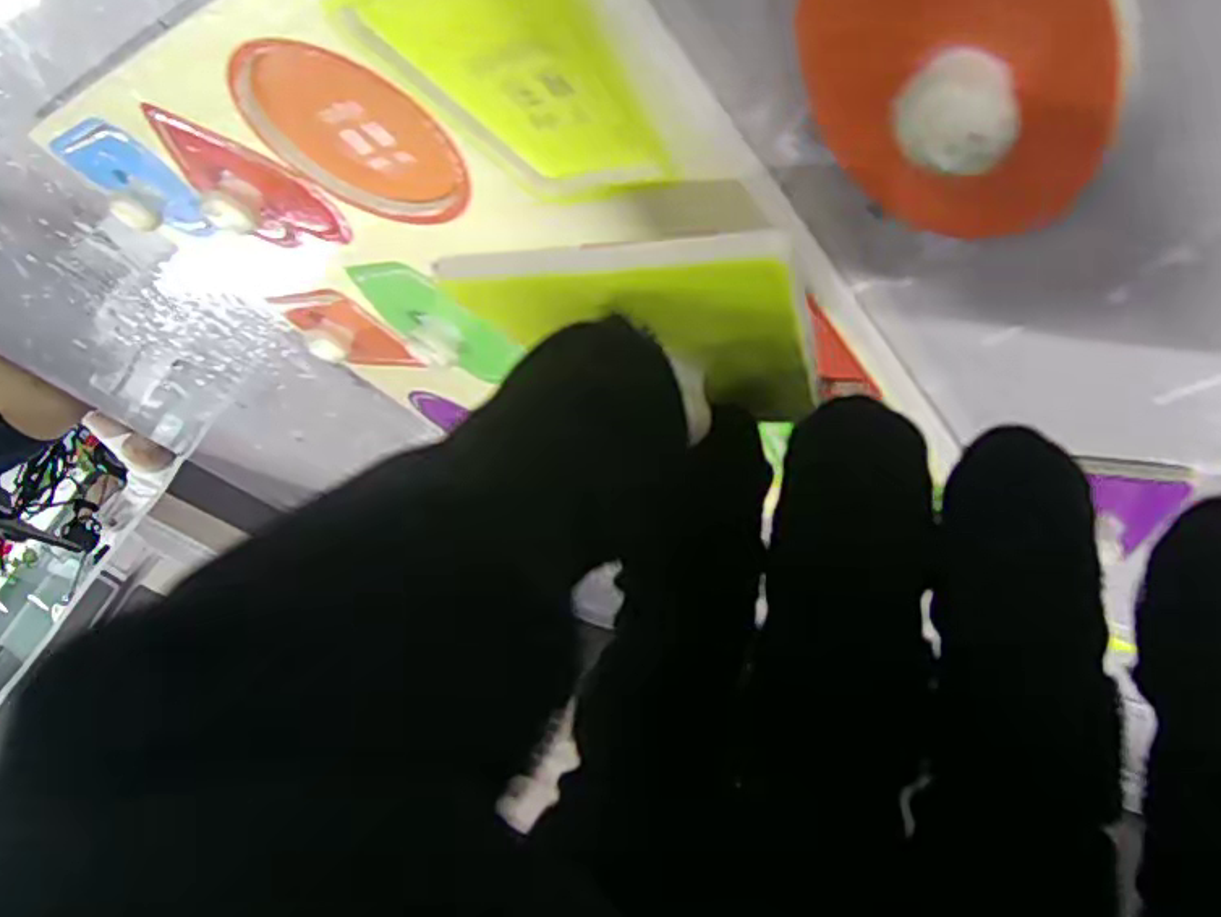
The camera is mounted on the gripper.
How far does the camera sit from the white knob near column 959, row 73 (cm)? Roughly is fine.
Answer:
10 centimetres.
